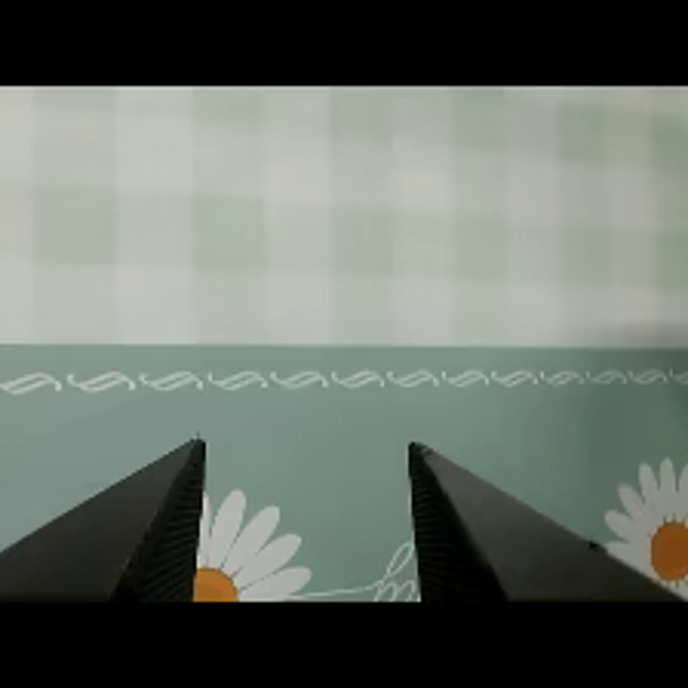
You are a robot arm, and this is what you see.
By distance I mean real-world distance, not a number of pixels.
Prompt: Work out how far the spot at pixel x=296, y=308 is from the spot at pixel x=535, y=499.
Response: 7.3 in

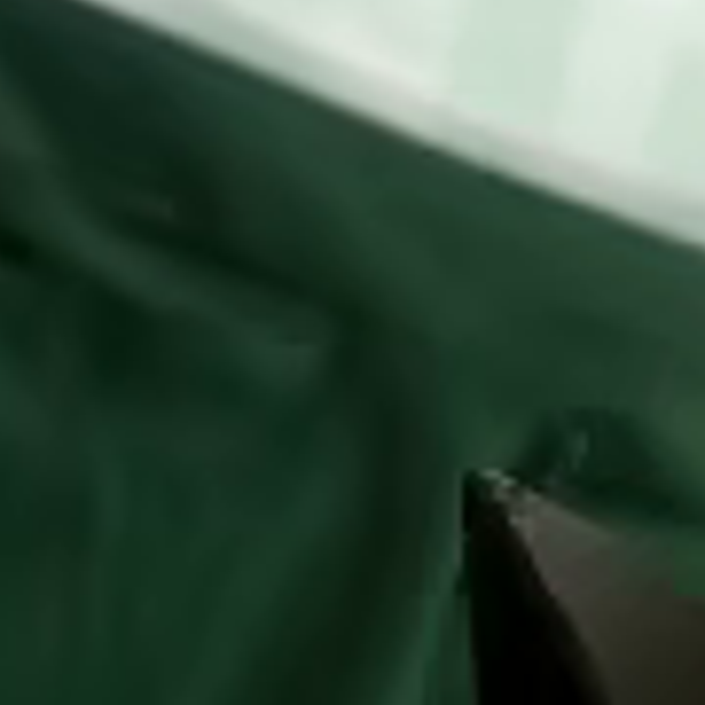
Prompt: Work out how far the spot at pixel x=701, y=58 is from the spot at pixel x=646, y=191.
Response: 1.4 in

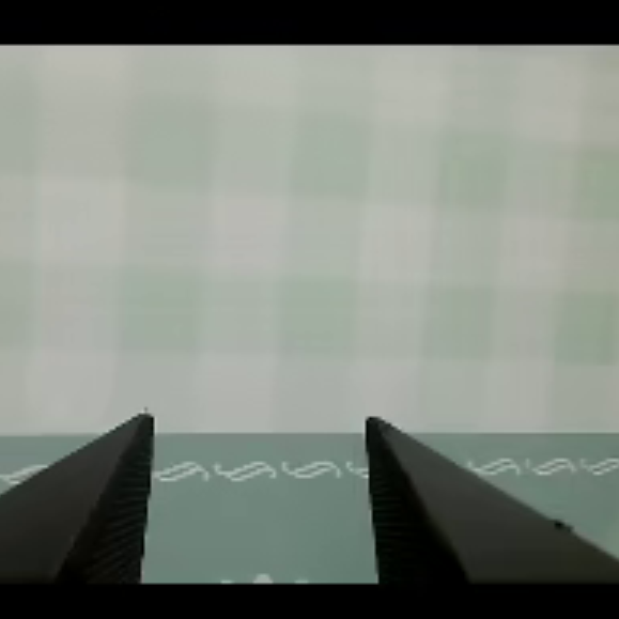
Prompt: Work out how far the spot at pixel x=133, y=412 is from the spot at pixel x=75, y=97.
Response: 5.7 in

